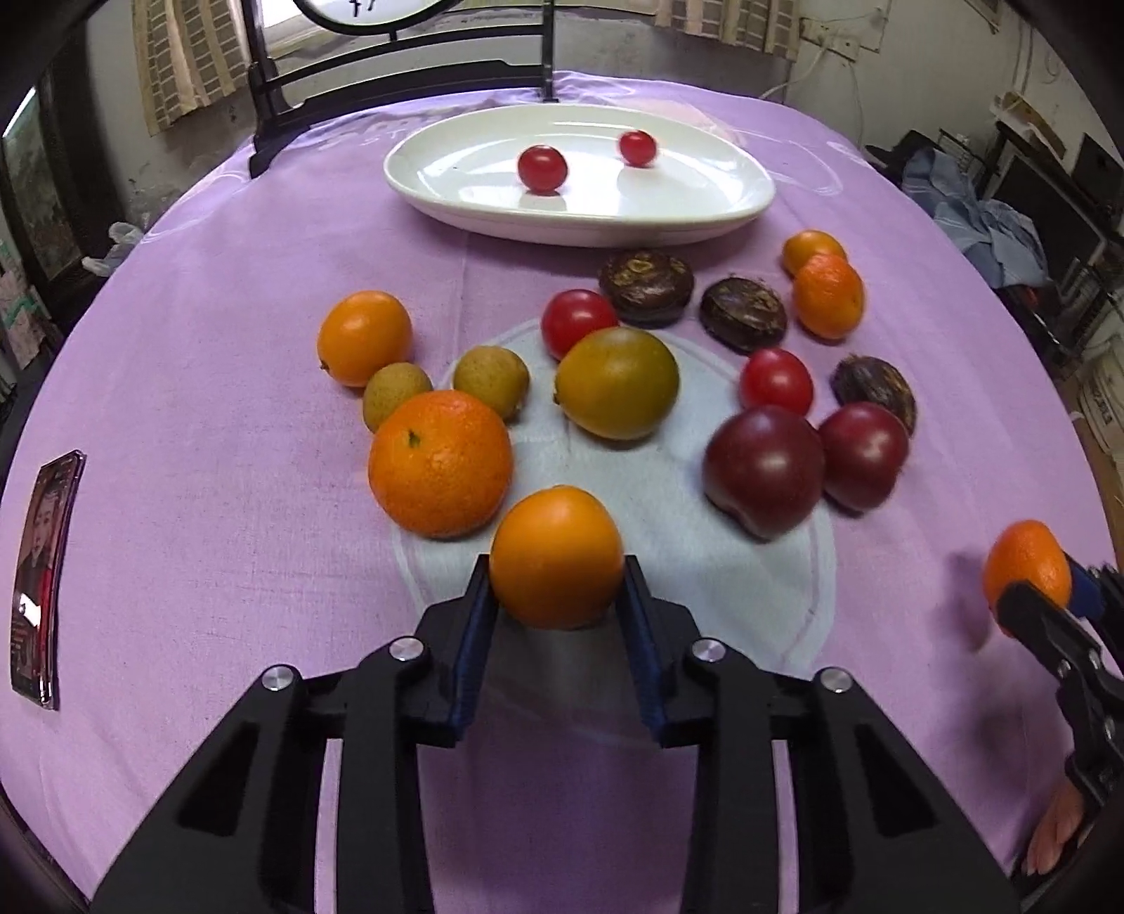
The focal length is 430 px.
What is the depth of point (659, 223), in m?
0.165
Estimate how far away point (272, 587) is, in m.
0.123
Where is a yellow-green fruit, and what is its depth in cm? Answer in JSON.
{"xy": [618, 382], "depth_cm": 13.0}
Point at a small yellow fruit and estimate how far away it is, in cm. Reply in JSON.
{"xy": [489, 372], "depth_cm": 14.0}
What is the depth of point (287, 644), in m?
0.113
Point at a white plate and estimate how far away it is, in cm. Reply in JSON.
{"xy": [454, 169], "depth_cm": 25.5}
